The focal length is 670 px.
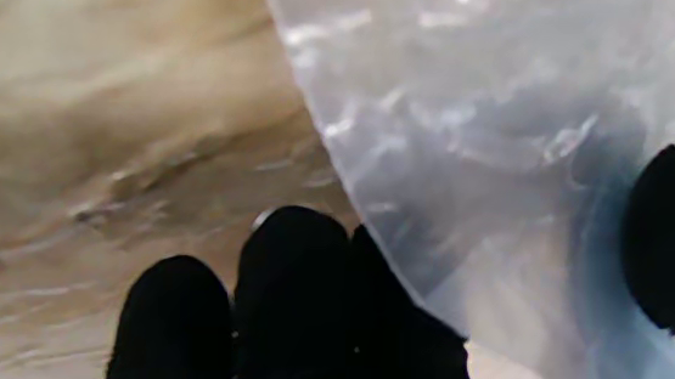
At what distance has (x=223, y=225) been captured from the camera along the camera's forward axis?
0.356ft

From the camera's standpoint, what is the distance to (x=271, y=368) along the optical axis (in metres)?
0.090

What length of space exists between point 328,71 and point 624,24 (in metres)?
0.036

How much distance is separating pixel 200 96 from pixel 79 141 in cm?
1.5

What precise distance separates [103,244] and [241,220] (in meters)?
0.020

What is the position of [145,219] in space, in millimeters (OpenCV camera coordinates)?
(-27, 5, 104)

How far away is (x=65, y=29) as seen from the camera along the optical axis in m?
0.071

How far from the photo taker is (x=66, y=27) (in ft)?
0.233

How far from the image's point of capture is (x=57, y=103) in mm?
80

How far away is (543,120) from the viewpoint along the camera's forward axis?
0.088 meters

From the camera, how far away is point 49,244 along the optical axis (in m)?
0.105

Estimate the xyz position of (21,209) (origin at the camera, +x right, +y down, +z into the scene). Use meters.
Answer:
(-0.041, 0.003, 0.097)

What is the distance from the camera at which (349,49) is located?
0.075m

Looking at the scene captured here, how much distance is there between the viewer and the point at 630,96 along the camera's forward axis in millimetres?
88

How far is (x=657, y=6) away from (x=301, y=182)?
5.4 centimetres

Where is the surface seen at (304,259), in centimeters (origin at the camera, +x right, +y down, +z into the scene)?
(-0.4, 1.0, 9.6)

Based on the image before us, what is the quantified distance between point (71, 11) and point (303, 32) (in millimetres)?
21
